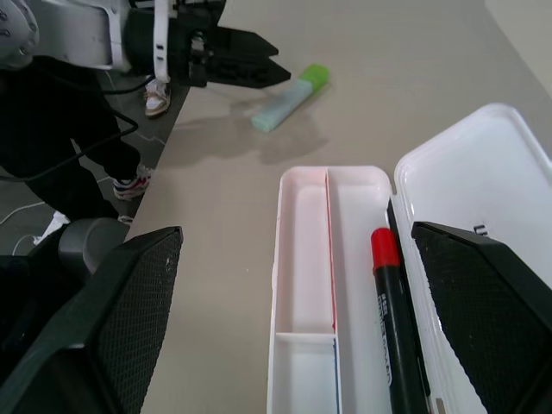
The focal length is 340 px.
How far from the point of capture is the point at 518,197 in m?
0.179

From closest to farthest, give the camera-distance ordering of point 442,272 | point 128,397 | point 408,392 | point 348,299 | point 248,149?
point 128,397
point 442,272
point 408,392
point 348,299
point 248,149

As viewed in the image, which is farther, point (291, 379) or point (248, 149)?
point (248, 149)

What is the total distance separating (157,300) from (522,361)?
0.245 ft

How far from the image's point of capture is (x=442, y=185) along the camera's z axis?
22.1 centimetres

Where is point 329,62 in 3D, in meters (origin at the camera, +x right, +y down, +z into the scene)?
(0.065, -0.169, 0.387)

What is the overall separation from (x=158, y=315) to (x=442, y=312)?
0.071 metres

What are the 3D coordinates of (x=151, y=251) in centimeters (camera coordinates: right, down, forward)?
(-2.8, 1.0, 7.8)

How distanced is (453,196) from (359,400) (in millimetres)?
135

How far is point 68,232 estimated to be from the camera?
1.338 ft

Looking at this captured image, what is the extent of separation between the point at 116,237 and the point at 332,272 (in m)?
0.315

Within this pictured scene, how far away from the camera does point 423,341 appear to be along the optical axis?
0.616 ft

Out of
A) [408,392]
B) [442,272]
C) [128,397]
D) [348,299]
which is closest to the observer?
[128,397]

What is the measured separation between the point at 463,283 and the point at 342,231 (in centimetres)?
17.4

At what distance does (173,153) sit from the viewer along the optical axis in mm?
332

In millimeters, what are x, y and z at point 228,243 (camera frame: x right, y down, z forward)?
(-34, 27, 264)

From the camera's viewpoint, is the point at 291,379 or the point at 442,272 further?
the point at 291,379

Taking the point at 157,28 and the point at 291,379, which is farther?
the point at 157,28

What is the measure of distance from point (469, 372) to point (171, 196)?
0.874 ft

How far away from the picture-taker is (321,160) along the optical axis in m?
0.301

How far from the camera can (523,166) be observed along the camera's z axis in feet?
0.596

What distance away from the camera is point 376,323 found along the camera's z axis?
0.696ft

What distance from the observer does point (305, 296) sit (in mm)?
228
